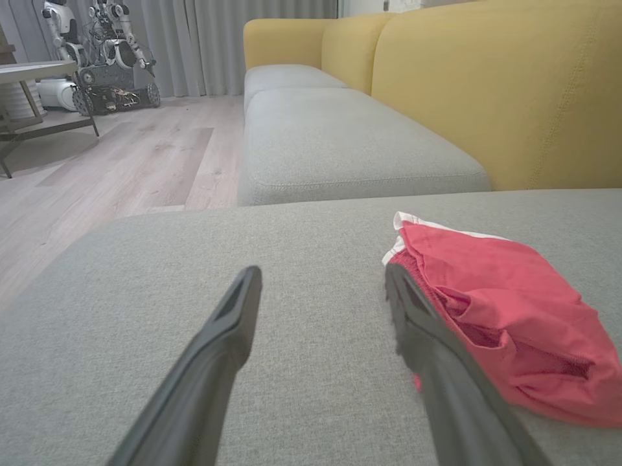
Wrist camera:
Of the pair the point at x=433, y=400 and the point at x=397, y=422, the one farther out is the point at x=397, y=422.
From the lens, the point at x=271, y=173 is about 66 cm away.
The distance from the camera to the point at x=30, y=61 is 307 cm.
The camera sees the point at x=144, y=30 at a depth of 313 cm.
